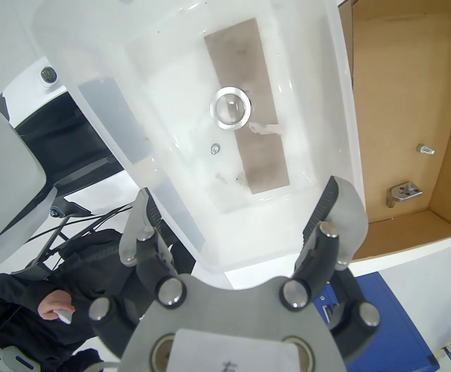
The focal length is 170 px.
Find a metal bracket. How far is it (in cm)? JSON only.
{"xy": [405, 194], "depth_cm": 25.3}
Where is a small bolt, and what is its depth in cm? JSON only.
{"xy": [215, 149], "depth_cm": 23.9}
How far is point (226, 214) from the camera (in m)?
0.291
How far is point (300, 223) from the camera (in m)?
0.305
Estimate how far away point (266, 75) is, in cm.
19.9
